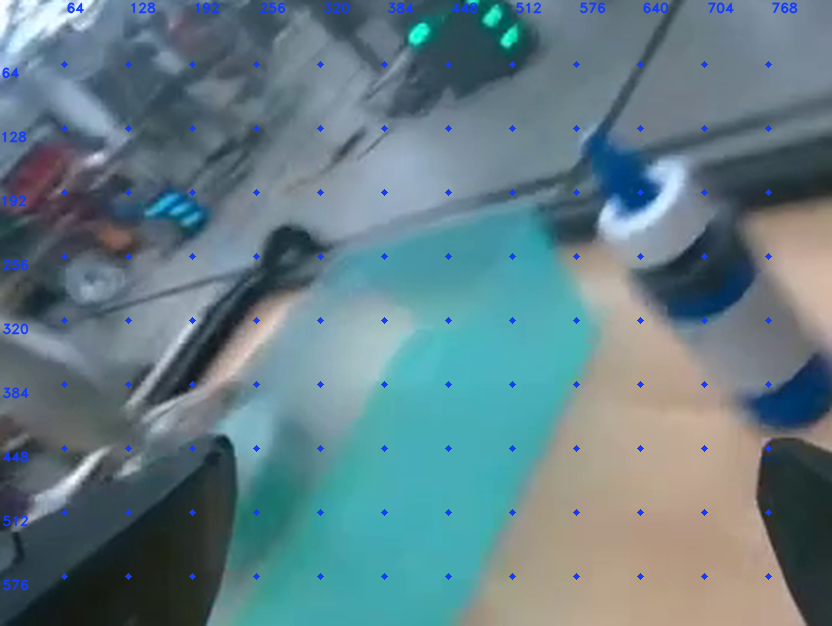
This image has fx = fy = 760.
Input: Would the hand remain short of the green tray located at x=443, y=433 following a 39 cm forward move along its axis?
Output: no
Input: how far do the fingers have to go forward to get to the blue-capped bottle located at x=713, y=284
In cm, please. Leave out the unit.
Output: 11
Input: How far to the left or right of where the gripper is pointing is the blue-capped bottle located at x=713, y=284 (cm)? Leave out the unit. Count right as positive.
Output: +7
